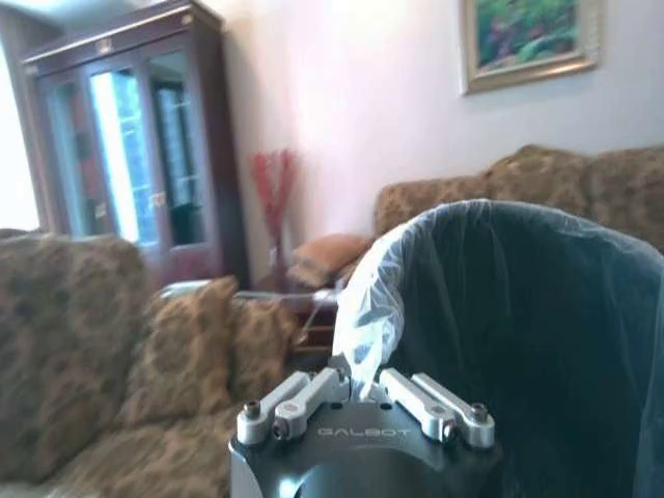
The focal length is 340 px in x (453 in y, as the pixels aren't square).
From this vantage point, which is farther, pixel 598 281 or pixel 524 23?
pixel 524 23

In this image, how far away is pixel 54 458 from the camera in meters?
1.147

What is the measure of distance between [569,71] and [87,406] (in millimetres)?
2944

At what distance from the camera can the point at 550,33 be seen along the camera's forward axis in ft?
7.261

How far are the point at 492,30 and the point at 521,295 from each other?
246.9cm

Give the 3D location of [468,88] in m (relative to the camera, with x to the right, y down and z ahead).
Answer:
(0.919, -0.848, 2.349)

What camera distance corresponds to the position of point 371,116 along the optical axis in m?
2.549

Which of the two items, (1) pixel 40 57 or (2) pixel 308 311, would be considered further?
(1) pixel 40 57

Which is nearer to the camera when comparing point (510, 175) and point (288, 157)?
point (510, 175)

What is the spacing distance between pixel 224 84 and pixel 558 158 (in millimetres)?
2438

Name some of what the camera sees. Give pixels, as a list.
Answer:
- bin [518, 343]

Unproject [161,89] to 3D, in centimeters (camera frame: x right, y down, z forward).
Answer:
(-131.2, -90.6, 252.5)

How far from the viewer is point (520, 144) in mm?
2327

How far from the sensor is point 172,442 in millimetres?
1025

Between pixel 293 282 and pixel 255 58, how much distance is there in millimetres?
1408

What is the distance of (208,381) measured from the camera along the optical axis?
1221mm

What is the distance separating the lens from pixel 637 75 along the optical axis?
2.115 meters

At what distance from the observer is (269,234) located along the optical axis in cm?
264.3
